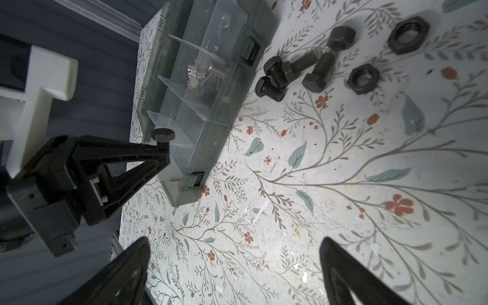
Between the claim that the black screw at pixel <163, 135> is further left than the dark grey screw at pixel <314, 81> and the claim that the dark grey screw at pixel <314, 81> is further left than the black screw at pixel <163, 135>, which is mistaken, the second claim or the first claim?
the second claim

Which of the black screw at pixel <163, 135> or the dark grey screw at pixel <314, 81> has the larger y coordinate if y increases upward in the image?
the dark grey screw

Which side of the gripper, from the camera's view, would an incorrect description put the dark grey screw at pixel <314, 81> on, right or left?
left

